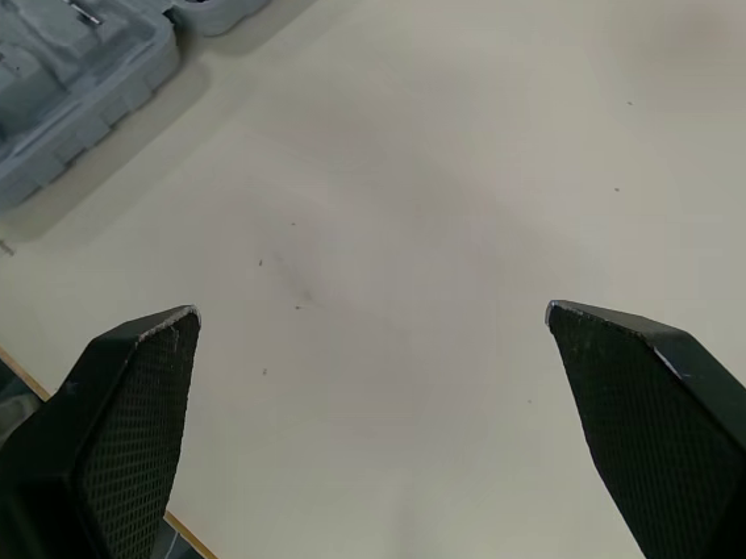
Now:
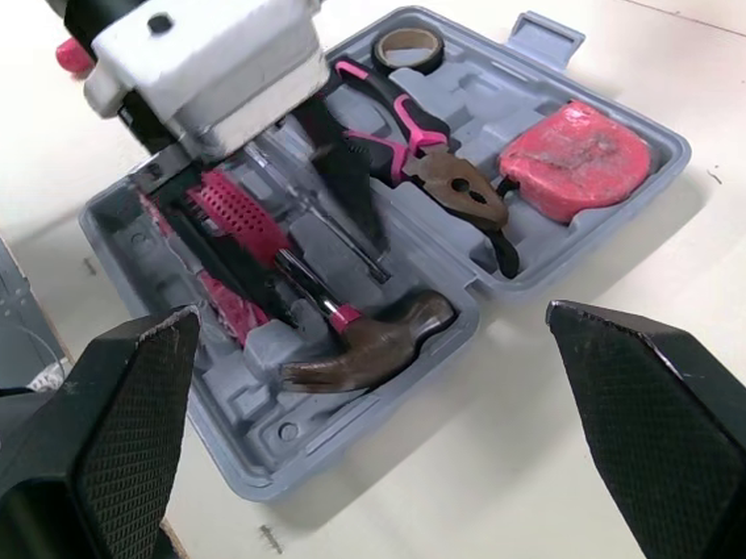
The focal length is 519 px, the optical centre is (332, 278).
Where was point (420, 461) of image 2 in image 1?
[133, 161]
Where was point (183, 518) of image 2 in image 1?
out of view
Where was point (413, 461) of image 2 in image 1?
[128, 162]
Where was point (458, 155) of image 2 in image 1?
out of view
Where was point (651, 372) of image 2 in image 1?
on the gripper
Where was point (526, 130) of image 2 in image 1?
out of view
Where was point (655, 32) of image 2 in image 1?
out of view
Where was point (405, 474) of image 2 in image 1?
[121, 173]
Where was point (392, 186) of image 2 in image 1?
out of view
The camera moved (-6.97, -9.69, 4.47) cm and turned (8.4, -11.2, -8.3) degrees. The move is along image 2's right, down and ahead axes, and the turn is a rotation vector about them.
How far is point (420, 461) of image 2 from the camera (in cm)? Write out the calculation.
In image 1: (133, 161)
Lens distortion: small
With the camera's turn undone = (133, 161) rotated by (-8.4, 11.2, 8.3) degrees = (258, 224)
Disparity in y = 224 − 461 = -237 px
Pixels from centre = 224 − 278 = -54 px
Depth = (focal length × move down − pixels from centre × move ahead) ÷ disparity = (519 × (-9.69) − (-54) × 4.47) ÷ (-237) = (-5029.11 − (-241.38)) ÷ (-237) = -4787.73 ÷ (-237) = 20.2 cm
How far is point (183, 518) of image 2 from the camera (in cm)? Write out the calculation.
In image 1: out of view, so can't triangulate
Depth by eye ≈ 20.4 cm
